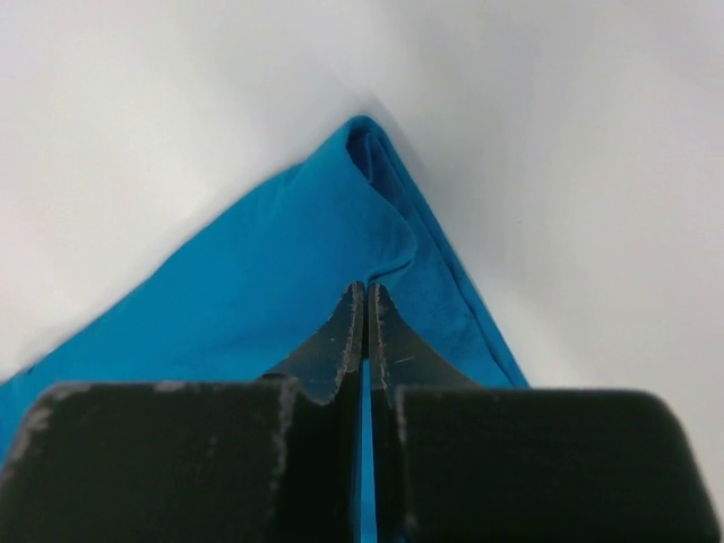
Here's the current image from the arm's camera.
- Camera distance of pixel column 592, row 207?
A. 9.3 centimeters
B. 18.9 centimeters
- B
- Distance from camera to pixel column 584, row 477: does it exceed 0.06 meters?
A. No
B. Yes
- A
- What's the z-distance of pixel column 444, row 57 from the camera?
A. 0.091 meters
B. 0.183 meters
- B
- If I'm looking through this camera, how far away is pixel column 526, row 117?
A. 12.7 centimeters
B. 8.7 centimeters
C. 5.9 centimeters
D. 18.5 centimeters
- D
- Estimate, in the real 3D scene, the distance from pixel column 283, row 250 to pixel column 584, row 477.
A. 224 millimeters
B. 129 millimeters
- A
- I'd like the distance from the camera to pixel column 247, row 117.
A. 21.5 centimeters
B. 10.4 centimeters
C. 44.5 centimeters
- A
